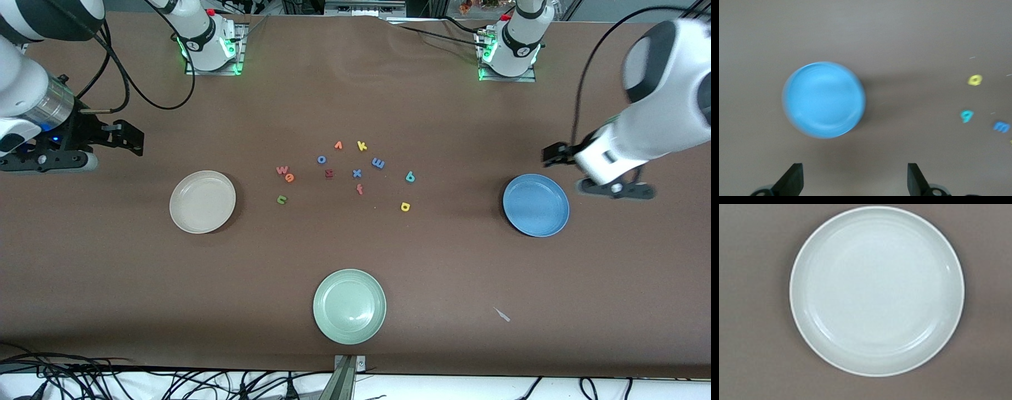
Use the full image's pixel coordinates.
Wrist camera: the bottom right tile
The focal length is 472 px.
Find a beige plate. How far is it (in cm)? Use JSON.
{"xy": [876, 293], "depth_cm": 55.5}
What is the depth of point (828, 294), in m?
0.552
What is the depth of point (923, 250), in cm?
54.3
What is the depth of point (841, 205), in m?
0.539
